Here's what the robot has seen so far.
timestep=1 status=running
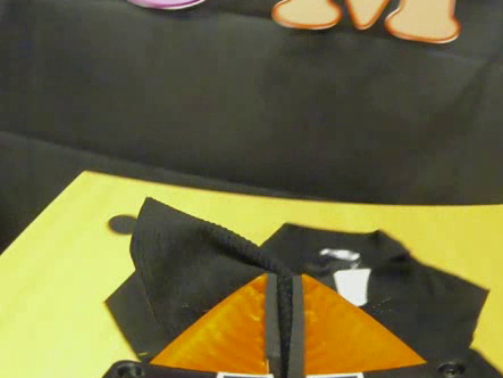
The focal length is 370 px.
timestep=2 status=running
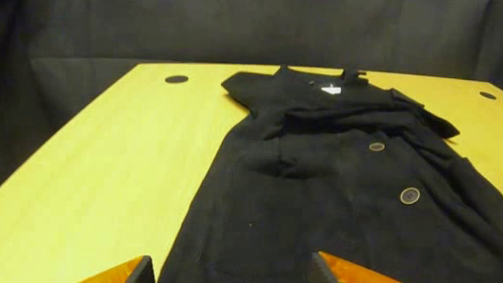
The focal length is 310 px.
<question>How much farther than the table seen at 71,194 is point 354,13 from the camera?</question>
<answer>447 millimetres</answer>
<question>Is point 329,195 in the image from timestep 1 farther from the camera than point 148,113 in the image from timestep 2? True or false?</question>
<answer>True</answer>
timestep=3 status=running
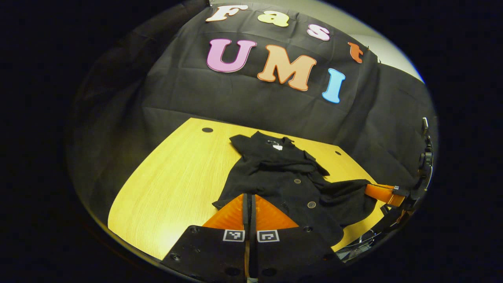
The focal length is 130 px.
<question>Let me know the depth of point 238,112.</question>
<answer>729 millimetres</answer>
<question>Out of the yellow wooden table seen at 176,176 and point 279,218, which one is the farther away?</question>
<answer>The yellow wooden table seen at 176,176</answer>
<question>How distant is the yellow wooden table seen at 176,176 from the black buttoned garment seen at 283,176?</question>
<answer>283 millimetres</answer>
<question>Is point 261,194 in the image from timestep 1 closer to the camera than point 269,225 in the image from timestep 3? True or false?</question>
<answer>False</answer>
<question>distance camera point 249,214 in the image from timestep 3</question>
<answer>94 millimetres</answer>
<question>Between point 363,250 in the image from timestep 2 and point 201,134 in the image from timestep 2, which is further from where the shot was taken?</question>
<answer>Point 201,134 in the image from timestep 2</answer>
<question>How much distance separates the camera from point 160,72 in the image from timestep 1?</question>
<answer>602 millimetres</answer>
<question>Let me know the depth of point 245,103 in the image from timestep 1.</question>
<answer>612 millimetres</answer>
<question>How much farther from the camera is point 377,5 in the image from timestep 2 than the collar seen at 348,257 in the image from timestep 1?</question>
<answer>242 millimetres</answer>
